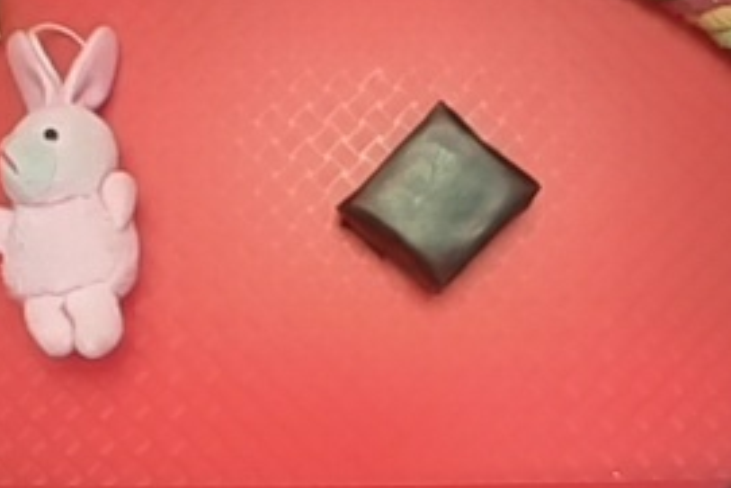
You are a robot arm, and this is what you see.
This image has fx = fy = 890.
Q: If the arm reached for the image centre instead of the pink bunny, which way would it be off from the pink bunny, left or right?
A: right
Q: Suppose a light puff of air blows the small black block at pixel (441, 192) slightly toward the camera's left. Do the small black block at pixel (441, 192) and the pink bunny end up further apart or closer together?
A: closer together
